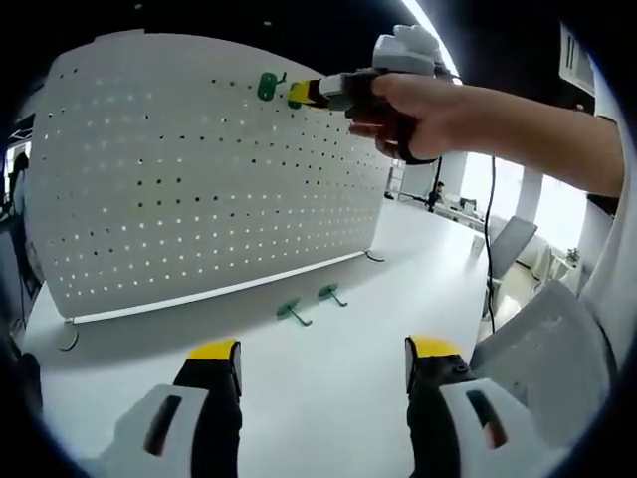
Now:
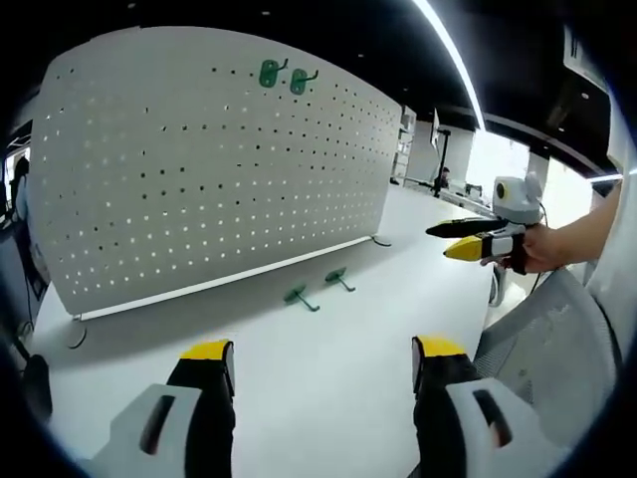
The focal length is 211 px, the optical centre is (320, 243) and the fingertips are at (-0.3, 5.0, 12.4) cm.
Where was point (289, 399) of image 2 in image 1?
[282, 411]
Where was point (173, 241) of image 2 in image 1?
[167, 251]
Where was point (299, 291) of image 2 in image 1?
[291, 305]
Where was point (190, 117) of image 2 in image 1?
[188, 126]
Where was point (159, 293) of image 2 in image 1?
[152, 302]
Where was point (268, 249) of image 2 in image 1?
[261, 262]
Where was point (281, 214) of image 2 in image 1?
[275, 228]
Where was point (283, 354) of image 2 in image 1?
[275, 366]
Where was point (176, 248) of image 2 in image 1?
[170, 258]
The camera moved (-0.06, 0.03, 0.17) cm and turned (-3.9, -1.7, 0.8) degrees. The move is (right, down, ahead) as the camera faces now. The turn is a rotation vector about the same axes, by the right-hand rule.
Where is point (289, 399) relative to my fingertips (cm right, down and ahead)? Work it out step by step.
In image 1: (282, 411)
Lens distortion: too large to triangulate
Depth ≈ 16.3 cm
Right of the camera ≈ -3.1 cm
Down from the camera ≈ 15.3 cm
From the fingertips = (right, down, depth) − fingertips = (-3.1, 15.3, 16.3) − (-0.3, 5.0, 12.4) = (-2.8, 10.3, 3.9) cm
Between the fingers? no
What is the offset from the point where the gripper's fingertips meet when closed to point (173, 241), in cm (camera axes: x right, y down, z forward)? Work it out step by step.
In image 1: (167, 251)
Lens distortion: too large to triangulate
Depth ≈ 22.7 cm
Right of the camera ≈ -19.2 cm
Down from the camera ≈ -0.2 cm
From the fingertips = (right, down, depth) − fingertips = (-19.2, -0.2, 22.7) − (-0.3, 5.0, 12.4) = (-18.9, -5.2, 10.3) cm
Between the fingers? no
